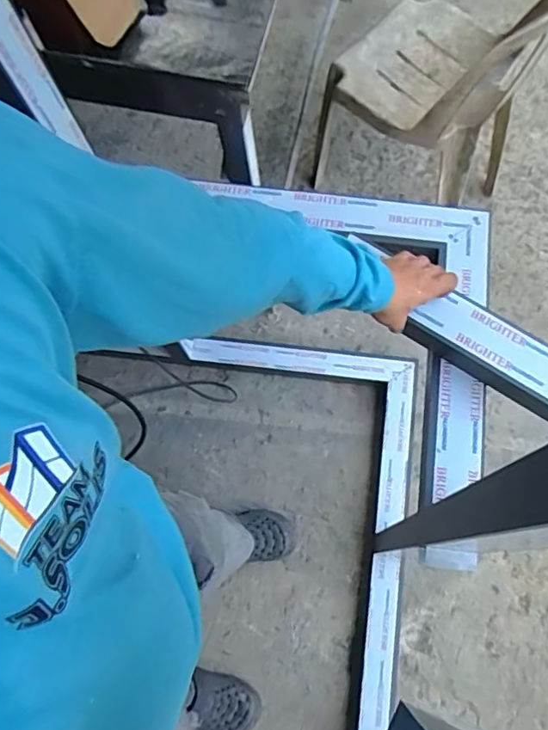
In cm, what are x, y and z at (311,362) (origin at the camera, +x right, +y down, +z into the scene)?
(10.4, -0.3, 144.8)

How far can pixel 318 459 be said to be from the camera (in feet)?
4.603

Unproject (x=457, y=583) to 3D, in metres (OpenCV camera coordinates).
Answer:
(0.445, 0.530, 1.290)

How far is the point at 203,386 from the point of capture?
148.9 centimetres

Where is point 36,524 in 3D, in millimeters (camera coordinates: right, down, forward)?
(-103, 71, 252)

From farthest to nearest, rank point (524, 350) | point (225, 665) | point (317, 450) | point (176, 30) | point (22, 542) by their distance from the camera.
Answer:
point (317, 450) > point (225, 665) > point (176, 30) > point (524, 350) > point (22, 542)

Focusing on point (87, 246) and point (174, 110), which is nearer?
point (87, 246)

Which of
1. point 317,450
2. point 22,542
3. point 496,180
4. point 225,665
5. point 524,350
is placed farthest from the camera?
point 496,180

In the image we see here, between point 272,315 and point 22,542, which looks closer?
point 22,542

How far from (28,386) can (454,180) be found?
1.318m

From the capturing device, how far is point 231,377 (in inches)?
58.87

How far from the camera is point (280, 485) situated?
139.0cm

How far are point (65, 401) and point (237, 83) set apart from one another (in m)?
0.716

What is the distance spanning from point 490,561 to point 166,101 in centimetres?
119.3

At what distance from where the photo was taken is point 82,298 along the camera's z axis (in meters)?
0.291

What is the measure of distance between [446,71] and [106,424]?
137.5 centimetres

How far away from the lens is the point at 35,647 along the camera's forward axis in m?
0.267

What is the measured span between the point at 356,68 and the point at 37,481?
135.6 cm

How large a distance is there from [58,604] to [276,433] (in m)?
1.190

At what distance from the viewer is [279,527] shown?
130.0cm

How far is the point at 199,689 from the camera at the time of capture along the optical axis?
119.4 cm

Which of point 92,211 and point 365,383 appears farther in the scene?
point 365,383

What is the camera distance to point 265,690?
4.063ft
